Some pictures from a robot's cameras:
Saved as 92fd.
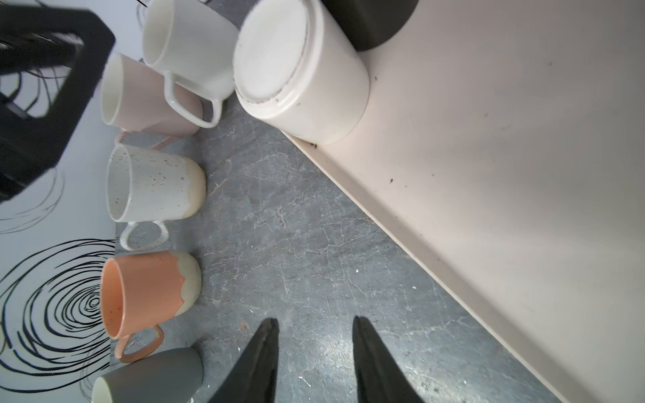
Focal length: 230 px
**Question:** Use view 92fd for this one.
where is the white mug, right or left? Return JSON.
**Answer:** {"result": "left"}

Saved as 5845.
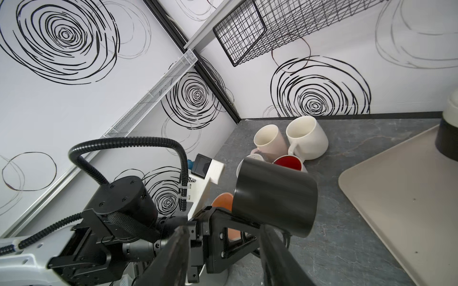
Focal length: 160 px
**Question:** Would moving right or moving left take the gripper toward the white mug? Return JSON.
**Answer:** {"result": "right"}

